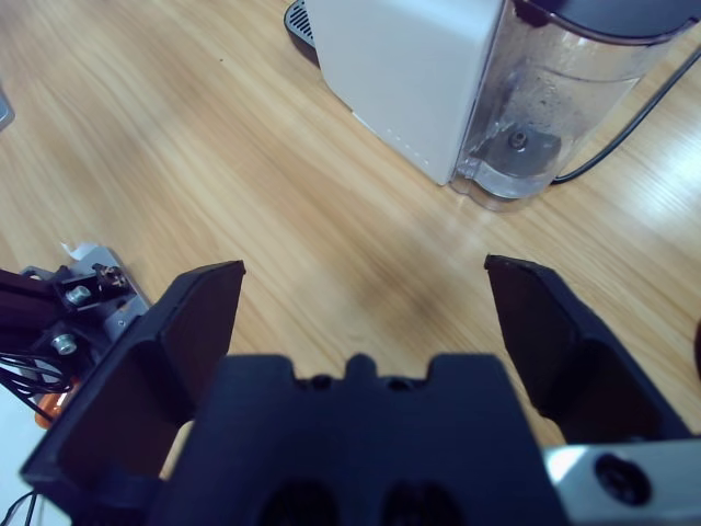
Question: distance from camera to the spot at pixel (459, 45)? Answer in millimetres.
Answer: Maybe 173mm.

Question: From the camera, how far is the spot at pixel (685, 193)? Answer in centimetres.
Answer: That's 27.7cm.

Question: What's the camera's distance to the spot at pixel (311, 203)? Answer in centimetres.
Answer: Somewhere near 31.1cm.

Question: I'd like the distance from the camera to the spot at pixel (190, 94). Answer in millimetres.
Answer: Maybe 362mm.

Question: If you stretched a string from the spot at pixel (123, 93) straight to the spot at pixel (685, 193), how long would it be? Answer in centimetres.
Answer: Straight line: 58.7cm.

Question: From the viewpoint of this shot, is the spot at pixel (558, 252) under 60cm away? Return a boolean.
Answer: True

